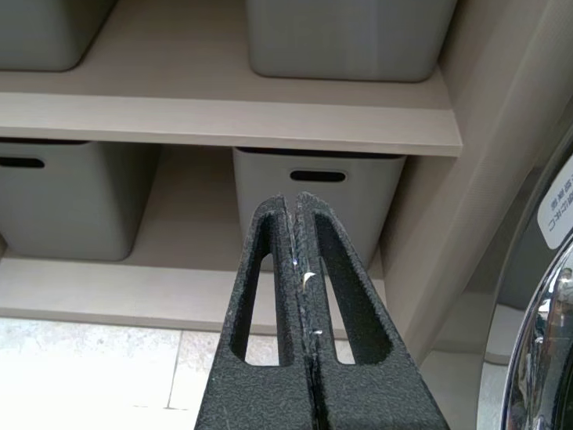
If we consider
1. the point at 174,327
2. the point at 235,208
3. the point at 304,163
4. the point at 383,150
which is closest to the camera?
the point at 383,150

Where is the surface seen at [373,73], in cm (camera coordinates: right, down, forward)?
(10.6, -17.5, 64.0)

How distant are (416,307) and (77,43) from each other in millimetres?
581

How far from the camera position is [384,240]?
0.924 metres

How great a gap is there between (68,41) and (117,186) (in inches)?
10.24

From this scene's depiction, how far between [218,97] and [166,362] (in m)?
0.465

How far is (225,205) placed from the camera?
104.6cm

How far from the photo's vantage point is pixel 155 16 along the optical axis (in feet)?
2.450

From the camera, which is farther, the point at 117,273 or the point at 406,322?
the point at 117,273

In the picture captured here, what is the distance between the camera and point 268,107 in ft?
2.011

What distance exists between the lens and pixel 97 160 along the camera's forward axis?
0.745 meters

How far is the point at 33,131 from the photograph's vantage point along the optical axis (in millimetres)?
574

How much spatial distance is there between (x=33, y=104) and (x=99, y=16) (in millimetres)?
173

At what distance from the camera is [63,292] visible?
88.3 cm

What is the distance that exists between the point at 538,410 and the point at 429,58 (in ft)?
1.348

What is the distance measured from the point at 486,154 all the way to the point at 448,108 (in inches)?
4.67

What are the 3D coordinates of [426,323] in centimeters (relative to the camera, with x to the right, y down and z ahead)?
(20.5, 16.0, 76.4)

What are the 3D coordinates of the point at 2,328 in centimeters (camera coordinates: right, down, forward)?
(-50.4, 20.1, 85.7)

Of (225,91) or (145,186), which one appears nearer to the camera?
(225,91)

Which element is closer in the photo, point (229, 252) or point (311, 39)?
point (311, 39)

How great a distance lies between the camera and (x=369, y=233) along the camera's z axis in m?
0.863

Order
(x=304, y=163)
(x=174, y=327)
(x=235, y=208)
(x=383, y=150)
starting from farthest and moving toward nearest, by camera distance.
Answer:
(x=235, y=208)
(x=174, y=327)
(x=304, y=163)
(x=383, y=150)

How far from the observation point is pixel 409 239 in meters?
0.781
